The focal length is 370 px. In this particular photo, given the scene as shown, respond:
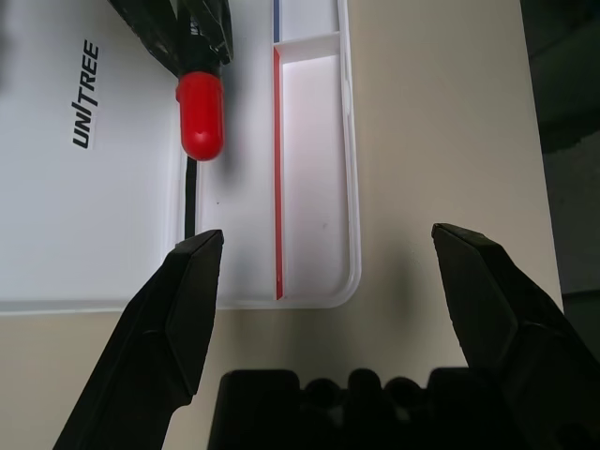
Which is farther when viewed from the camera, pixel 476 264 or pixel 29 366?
pixel 29 366

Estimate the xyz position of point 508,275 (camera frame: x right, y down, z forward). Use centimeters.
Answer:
(4.8, 1.1, 8.5)

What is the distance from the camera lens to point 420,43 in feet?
0.635

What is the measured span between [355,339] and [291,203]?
7.2 centimetres

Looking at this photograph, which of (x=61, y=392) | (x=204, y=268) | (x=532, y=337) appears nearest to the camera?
(x=532, y=337)

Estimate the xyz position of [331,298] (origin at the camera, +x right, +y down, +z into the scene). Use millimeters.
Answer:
(14, 33, 171)

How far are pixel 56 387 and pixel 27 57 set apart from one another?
15.9 cm

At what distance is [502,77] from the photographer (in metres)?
0.182

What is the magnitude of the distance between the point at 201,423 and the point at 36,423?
0.297ft

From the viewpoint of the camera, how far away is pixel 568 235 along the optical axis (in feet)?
2.511

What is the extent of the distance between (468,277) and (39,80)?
0.180 m

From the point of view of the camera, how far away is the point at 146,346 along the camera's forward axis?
0.252ft

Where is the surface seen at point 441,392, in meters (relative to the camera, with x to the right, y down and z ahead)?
(0.023, 0.027, 0.061)

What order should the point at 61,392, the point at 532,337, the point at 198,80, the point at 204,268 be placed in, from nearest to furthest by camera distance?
the point at 532,337 → the point at 204,268 → the point at 198,80 → the point at 61,392

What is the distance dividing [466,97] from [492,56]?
2.6 cm

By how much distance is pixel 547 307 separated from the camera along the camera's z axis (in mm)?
76

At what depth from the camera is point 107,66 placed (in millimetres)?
177

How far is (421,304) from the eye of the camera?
0.167 m

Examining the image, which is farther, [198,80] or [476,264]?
[198,80]

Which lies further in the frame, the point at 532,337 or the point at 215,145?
the point at 215,145

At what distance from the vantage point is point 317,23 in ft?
0.676

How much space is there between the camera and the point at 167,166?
0.628ft

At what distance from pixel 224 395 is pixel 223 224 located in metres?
0.134
